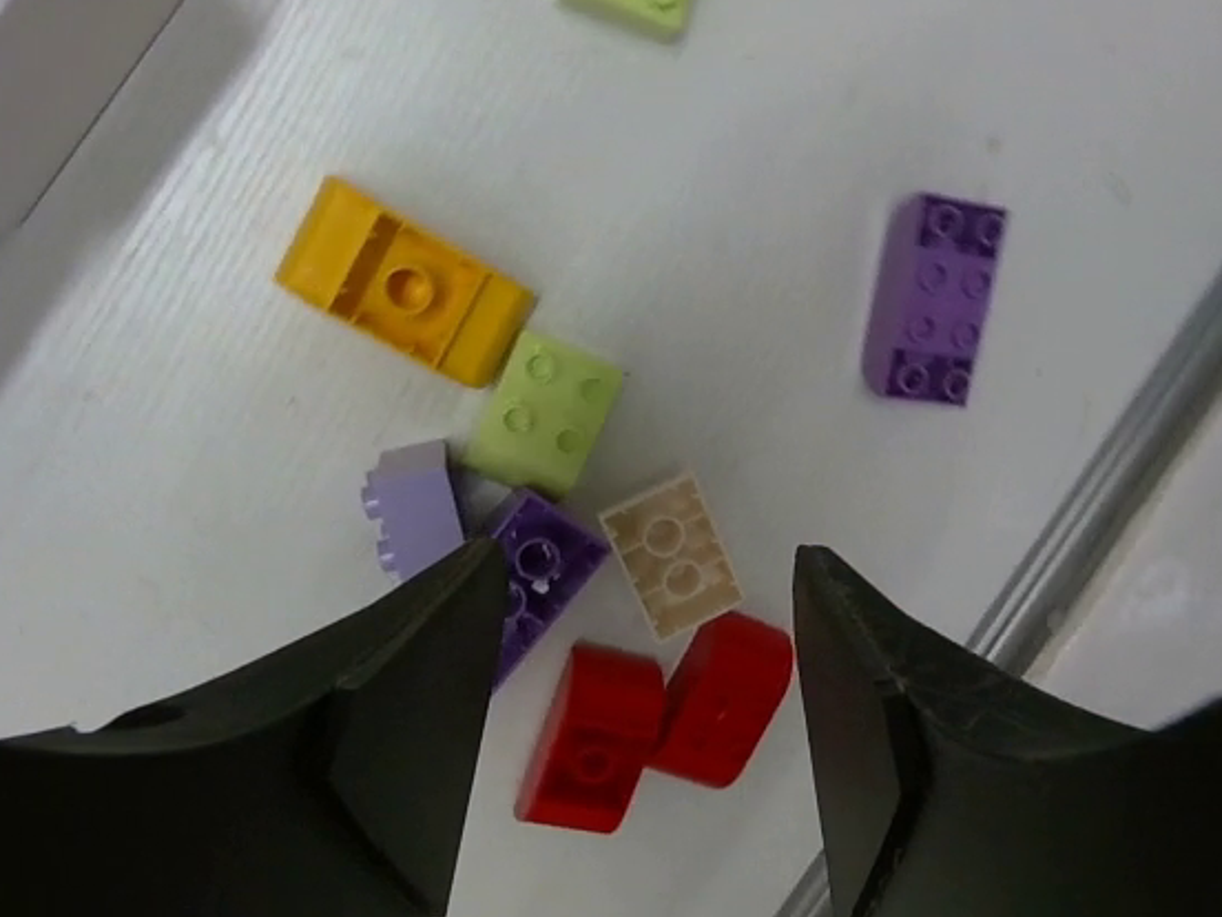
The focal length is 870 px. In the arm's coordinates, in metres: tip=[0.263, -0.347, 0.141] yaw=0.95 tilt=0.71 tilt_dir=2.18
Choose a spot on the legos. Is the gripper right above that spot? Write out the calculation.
Legos: pixel (545, 410)
Going straight down, the gripper lands at: (557, 447)
Error right in the image ≈ -0.003 m
Error up in the image ≈ 0.010 m
Image right, in the arm's axes = (cos(yaw), sin(yaw)) = (cos(0.95), sin(0.95)) = (0.582, 0.813)
Image up, in the arm's axes = (-sin(yaw), cos(yaw)) = (-0.813, 0.582)
Move = error right * image right + error up * image up = -0.003 * (0.582, 0.813) + 0.010 * (-0.813, 0.582) = (-0.010, 0.003) m
Goal = tip + move = (0.263, -0.347) + (-0.010, 0.003) = (0.253, -0.344) m
Distance to move = sqrt((-0.010)^2 + 0.003^2) = 0.010 m
Lined up (within 0.02 m)? 0.010 < 0.02, so yes
